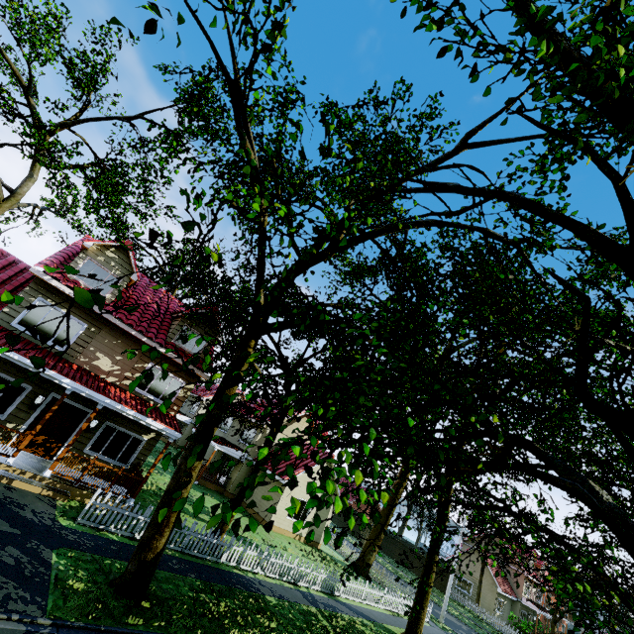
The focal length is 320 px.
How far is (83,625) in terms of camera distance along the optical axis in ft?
22.3

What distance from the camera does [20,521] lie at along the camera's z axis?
8.89 meters

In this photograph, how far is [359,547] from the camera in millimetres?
39500

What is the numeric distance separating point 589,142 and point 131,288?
18.5 metres

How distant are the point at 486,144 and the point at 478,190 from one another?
10.4ft

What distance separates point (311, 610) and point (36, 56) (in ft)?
127

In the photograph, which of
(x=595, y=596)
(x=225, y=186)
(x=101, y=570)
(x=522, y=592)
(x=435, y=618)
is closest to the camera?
(x=595, y=596)

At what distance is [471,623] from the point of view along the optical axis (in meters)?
29.7

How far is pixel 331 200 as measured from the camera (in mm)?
4223

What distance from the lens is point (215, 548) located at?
13836 millimetres

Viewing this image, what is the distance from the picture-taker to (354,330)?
181 inches

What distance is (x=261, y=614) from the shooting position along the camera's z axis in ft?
35.9

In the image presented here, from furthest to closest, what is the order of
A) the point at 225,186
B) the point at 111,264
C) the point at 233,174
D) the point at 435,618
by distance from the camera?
the point at 435,618
the point at 111,264
the point at 233,174
the point at 225,186

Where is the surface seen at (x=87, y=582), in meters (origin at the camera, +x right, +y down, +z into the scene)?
(-5.82, 6.75, 8.04)

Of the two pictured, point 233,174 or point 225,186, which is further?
point 233,174

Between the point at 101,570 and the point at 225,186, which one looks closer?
the point at 101,570

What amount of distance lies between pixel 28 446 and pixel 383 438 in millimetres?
14930

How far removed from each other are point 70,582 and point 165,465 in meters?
7.87

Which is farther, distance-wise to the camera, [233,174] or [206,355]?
[233,174]

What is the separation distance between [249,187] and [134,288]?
28.3 feet

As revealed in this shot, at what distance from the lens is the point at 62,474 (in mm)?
12133

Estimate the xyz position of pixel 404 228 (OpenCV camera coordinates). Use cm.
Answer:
(367, -371, 1326)

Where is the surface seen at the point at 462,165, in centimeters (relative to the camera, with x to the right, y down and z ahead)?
(437, -455, 955)
